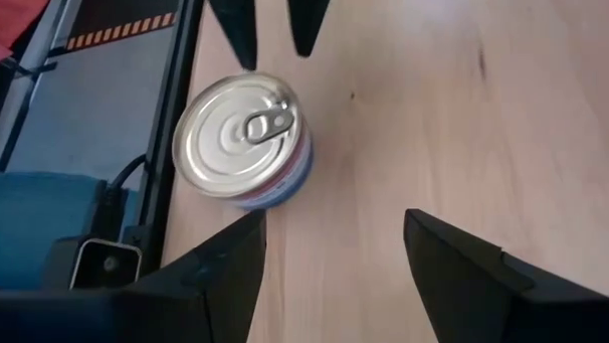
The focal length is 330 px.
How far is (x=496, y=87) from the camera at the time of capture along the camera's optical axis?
0.671 ft

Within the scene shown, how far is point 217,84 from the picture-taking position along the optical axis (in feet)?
0.685

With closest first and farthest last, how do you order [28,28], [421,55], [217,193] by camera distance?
1. [217,193]
2. [421,55]
3. [28,28]

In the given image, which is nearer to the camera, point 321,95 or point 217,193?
point 217,193

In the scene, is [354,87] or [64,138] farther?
[64,138]

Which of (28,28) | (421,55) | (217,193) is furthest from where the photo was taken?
(28,28)

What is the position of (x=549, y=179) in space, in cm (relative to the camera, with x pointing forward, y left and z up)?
(17.8, -13.6, -0.4)

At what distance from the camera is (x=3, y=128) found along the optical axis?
55.98 inches

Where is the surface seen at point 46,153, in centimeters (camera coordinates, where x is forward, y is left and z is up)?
(129.2, 102.1, 7.2)

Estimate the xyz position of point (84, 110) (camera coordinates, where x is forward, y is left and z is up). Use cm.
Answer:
(131.2, 88.4, 24.7)

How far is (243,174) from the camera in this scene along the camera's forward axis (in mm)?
185

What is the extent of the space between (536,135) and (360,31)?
0.143 metres

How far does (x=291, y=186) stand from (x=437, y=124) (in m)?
0.101

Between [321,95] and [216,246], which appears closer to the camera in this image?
[216,246]

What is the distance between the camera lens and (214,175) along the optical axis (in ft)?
0.625

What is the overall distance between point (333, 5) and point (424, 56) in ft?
0.310

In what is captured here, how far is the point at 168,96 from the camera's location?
11.14 inches

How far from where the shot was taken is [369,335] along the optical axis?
179 millimetres

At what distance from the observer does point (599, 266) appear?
0.521 ft

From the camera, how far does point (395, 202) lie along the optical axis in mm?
199

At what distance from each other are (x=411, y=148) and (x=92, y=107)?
4.754 feet

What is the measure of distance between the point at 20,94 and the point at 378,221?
1.875 meters
